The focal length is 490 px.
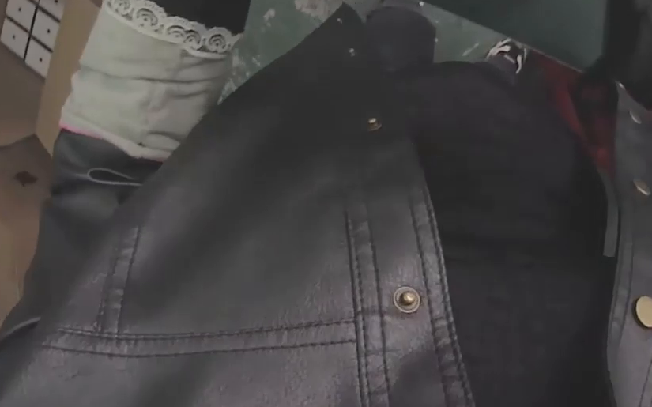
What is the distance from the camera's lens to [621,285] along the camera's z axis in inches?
6.77

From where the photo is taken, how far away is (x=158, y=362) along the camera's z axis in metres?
0.158

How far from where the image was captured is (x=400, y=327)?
0.556 ft

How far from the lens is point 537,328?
0.562 feet

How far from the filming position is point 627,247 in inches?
7.36

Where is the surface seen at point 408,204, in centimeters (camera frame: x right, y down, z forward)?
(3.3, 0.1, 19.8)

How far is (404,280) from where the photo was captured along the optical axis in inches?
7.09

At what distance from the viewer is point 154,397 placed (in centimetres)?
15.0

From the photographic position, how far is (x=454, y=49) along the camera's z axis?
3.578ft

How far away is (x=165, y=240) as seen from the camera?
0.193m
